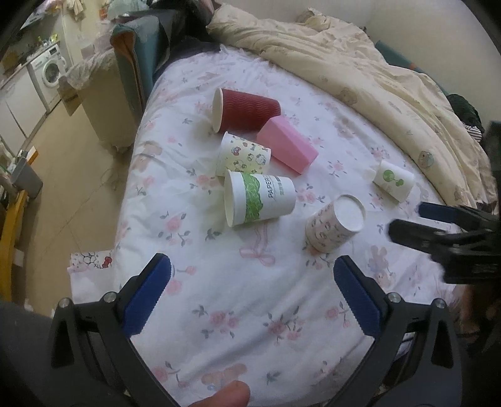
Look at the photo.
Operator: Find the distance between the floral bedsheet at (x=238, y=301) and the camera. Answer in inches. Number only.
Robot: 8
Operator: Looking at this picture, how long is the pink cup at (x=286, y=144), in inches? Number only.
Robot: 4
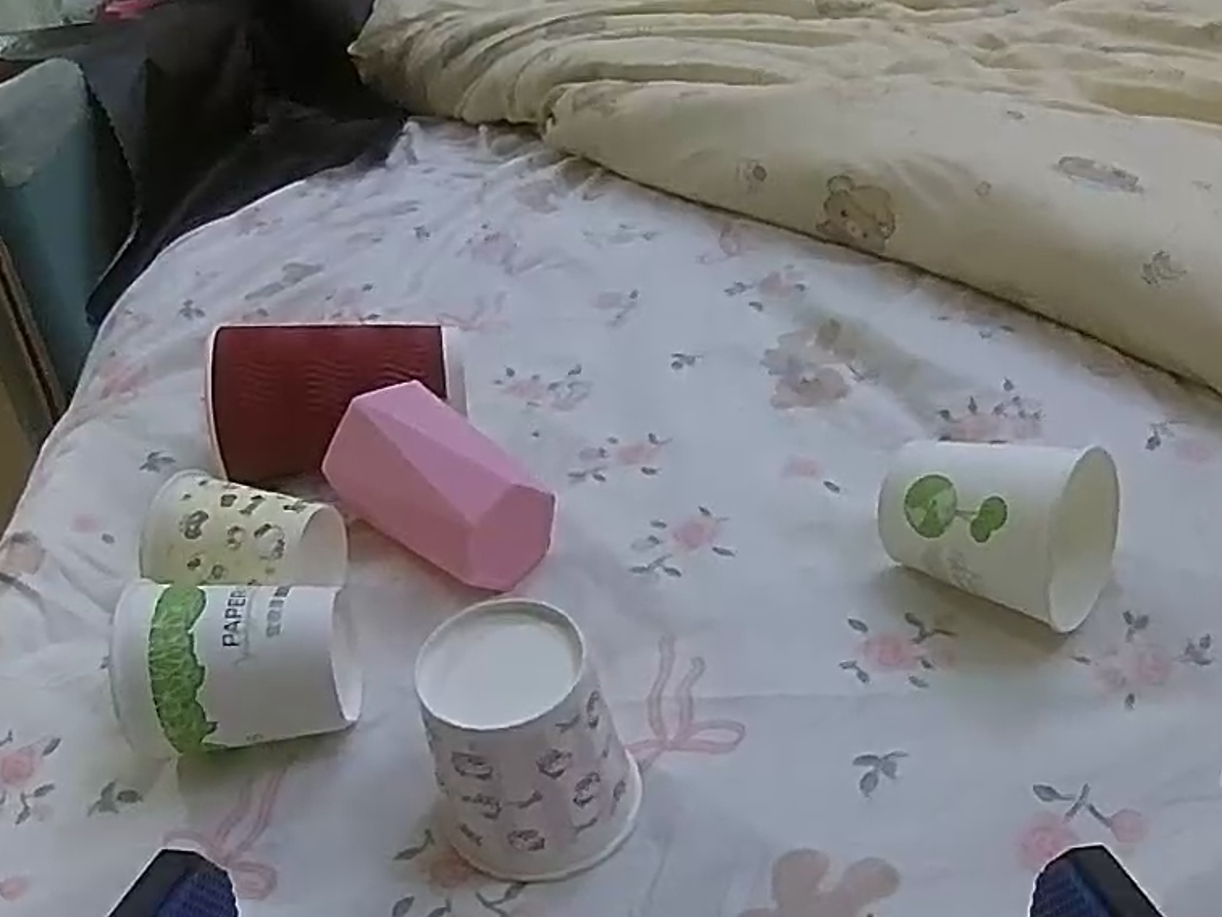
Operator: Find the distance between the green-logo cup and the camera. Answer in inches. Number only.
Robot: 13
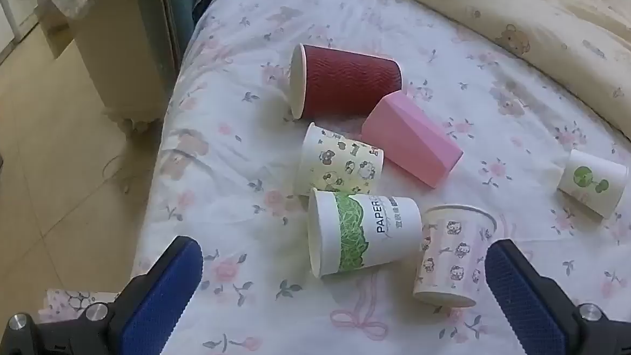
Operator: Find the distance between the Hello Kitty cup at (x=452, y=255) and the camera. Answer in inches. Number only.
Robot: 9
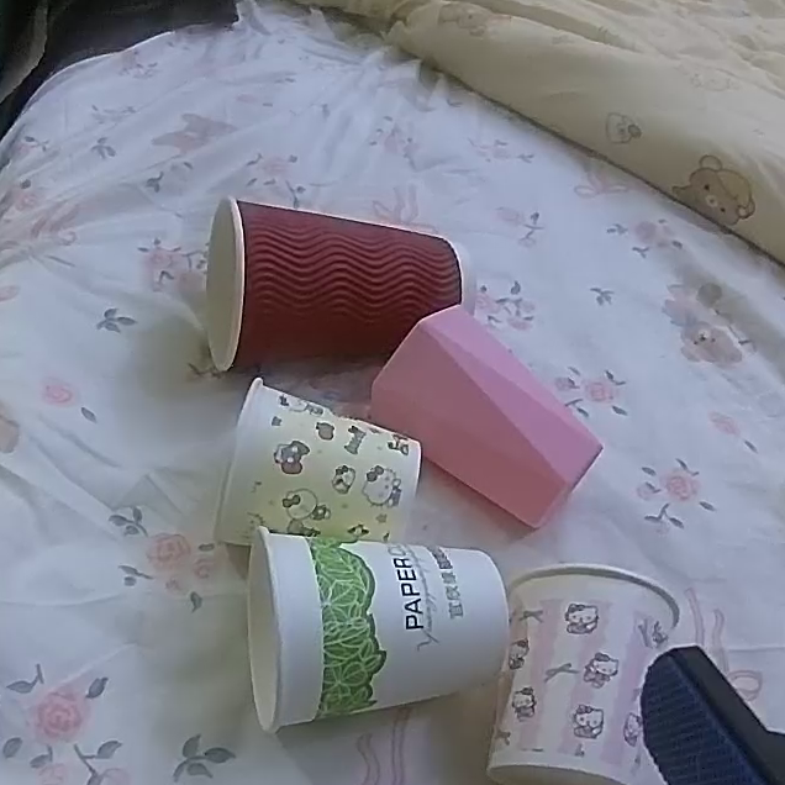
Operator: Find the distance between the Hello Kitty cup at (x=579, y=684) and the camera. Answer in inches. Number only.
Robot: 9
